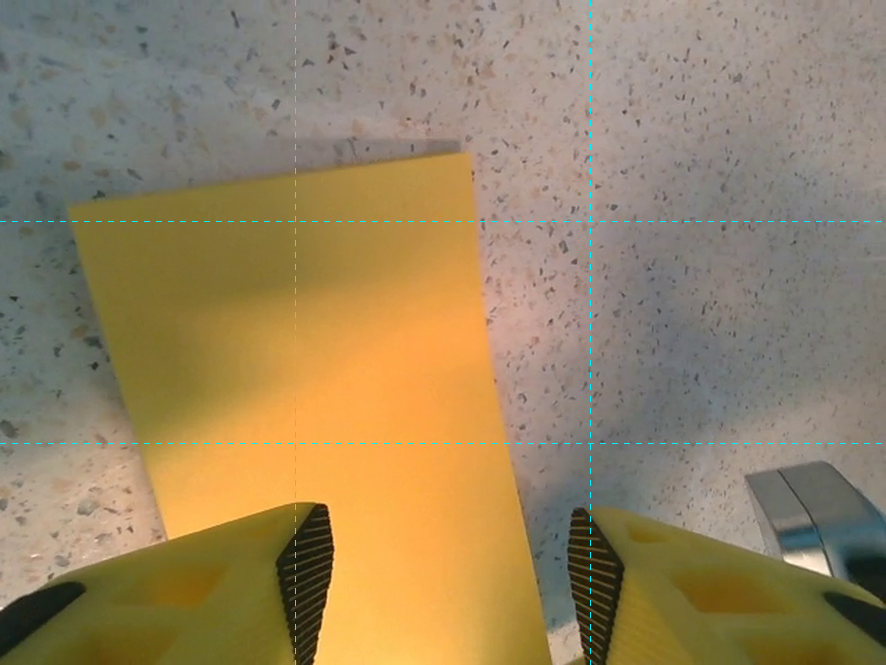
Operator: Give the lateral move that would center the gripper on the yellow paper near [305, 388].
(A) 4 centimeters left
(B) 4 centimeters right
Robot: A
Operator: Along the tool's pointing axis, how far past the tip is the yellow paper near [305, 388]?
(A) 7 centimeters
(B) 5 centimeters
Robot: B
